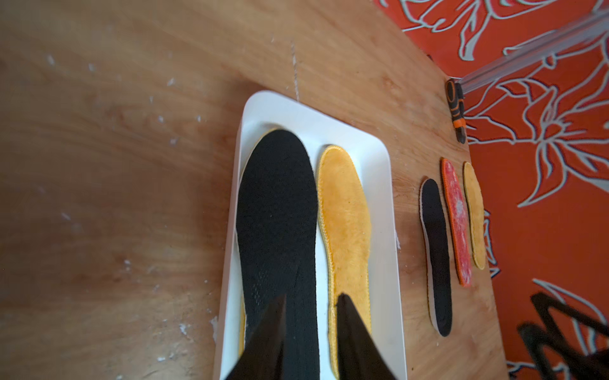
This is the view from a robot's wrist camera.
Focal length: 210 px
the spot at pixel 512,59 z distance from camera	577 millimeters
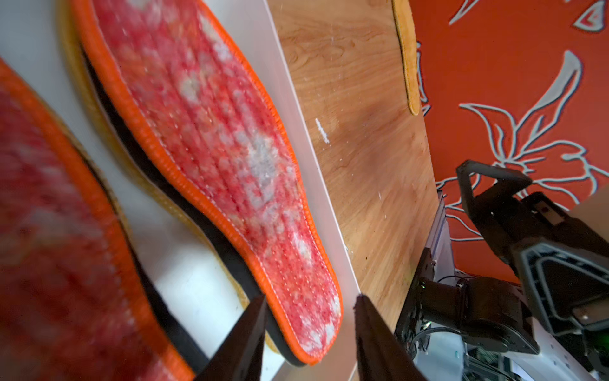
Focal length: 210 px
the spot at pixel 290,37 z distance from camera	185 millimeters
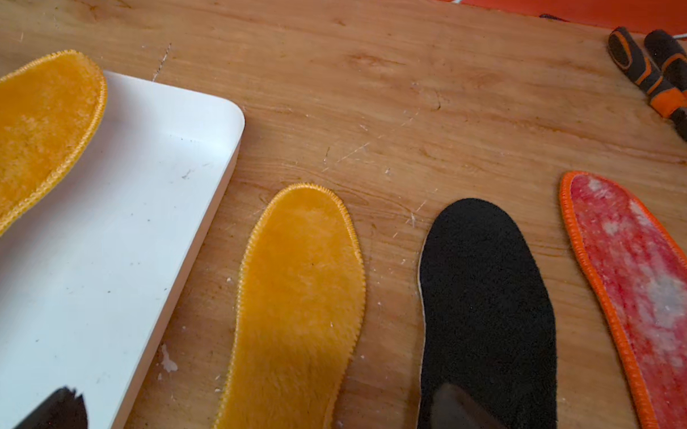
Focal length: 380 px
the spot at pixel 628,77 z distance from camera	470 millimeters
